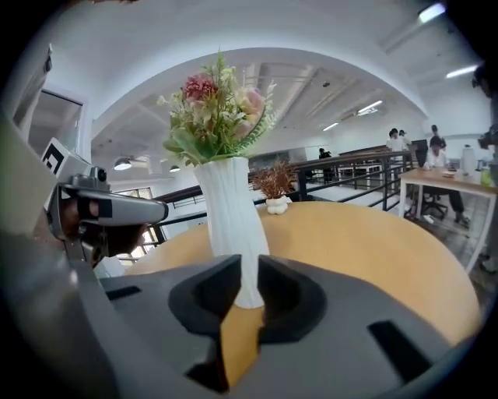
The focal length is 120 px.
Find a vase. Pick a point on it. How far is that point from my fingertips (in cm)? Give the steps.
Where the fingertips would meet: at (242, 253), depth ≈ 10.7 cm
Vase: at (234, 222), depth ≈ 12.7 cm
Forward = object depth - fingertip depth = 12.7 - 10.7 = 2.0 cm
Right of the fingertips ≈ -0.9 cm
Down from the fingertips ≈ -2.7 cm
Straight-line distance = sqrt(forward^2 + right^2 + down^2) = sqrt(2.0^2 + (-0.9)^2 + (-2.7)^2) = 3.5 cm
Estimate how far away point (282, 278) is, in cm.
7.5
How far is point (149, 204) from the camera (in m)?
0.101
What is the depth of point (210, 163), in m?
0.122
